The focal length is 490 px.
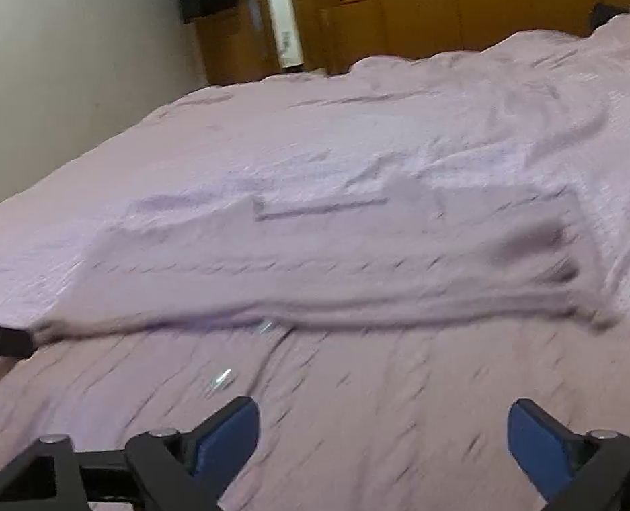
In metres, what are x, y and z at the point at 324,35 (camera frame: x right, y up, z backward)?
(0.026, 1.417, -3.022)

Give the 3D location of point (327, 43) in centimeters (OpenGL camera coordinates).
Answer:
(5.0, 135.4, -301.4)

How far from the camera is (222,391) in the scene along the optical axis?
27.0 centimetres

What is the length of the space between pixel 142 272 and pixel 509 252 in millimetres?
327

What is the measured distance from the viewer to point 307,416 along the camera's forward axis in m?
0.238

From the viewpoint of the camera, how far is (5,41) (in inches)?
72.02

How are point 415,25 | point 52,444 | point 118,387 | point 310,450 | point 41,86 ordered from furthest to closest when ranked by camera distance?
1. point 415,25
2. point 41,86
3. point 118,387
4. point 310,450
5. point 52,444

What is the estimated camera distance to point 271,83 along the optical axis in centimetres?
156.5

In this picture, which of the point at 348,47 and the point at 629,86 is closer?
the point at 629,86

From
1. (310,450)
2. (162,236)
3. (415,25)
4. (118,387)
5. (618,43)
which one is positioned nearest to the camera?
(310,450)

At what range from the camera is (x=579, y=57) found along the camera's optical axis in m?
1.003

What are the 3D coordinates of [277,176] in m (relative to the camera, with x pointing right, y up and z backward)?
(-0.046, 0.095, -0.601)

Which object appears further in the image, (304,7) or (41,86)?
(304,7)

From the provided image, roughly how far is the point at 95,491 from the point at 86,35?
286.1cm

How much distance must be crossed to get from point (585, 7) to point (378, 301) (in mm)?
2866

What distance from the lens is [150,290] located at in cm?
42.4

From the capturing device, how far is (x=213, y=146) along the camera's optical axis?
86.8cm

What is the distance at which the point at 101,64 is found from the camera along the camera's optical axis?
8.133 feet

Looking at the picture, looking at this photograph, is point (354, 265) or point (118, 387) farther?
point (354, 265)

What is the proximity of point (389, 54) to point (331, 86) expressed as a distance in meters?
1.699

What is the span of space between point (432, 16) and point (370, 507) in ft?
9.348

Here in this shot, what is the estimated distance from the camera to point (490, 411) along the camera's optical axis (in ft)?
0.678

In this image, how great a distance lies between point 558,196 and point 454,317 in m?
0.184
